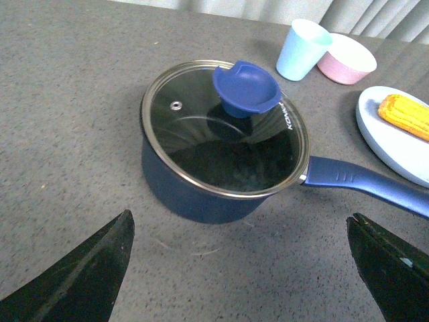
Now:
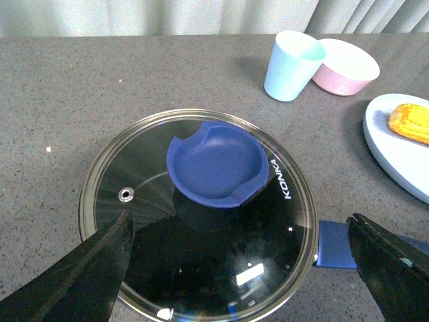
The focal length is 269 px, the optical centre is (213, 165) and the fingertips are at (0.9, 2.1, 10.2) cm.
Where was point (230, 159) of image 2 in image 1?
[254, 87]
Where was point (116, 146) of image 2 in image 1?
[169, 75]
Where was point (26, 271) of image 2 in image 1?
[81, 168]
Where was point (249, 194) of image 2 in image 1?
[267, 109]
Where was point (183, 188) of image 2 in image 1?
[224, 95]
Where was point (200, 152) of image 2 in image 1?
[235, 79]
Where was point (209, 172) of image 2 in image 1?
[240, 92]
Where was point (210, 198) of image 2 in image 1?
[241, 106]
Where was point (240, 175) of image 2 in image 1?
[261, 98]
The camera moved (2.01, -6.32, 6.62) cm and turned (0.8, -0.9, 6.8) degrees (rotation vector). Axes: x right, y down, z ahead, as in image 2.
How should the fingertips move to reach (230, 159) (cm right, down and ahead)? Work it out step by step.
In image 1: (254, 87)
Lens distortion: small
Corrected for the turn = (254, 87) rotated by (-0.8, 0.9, -6.8) degrees = (249, 86)
Disparity in y = 86 - 159 = -73 px
Pixels from centre = 86 - 165 = -79 px
Depth = (focal length · move down - pixels from centre · move ahead) / disparity = (269 · (-6.32) - (-79) · 6.62) / (-73) = (-1700.08 - (-522.98)) / (-73) = -1177.1 / (-73) = 16.1 cm
Right of the camera = (x - centre x) · depth / focal length = (230 - 213) · 16.1 / 269 = 1.0 cm
Down from the camera = (y - centre y) · depth / focal length = (159 - 165) · 16.1 / 269 = -0.4 cm
From the fingertips = (right, down, depth) - fingertips = (1.0, -0.4, 16.1) - (0.9, 2.1, 10.2) = (0.1, -2.5, 5.9) cm
Between the fingers? no
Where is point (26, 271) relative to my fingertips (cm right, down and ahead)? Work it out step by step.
In image 1: (81, 168)
Lens distortion: small
Corrected for the turn = (81, 168) rotated by (-0.8, 0.9, -6.8) degrees = (88, 187)
Disparity in y = 187 - 271 = -84 px
Pixels from centre = 187 - 165 = 22 px
Depth = (focal length · move down - pixels from centre · move ahead) / disparity = (269 · (-6.32) - 22 · 6.62) / (-84) = (-1700.08 - 145.64) / (-84) = -1845.72 / (-84) = 22.0 cm
Right of the camera ≈ -15.6 cm
Down from the camera ≈ 8.8 cm
From the fingertips = (right, down, depth) - fingertips = (-15.6, 8.8, 22.0) - (0.9, 2.1, 10.2) = (-16.5, 6.7, 11.8) cm
Between the fingers? no
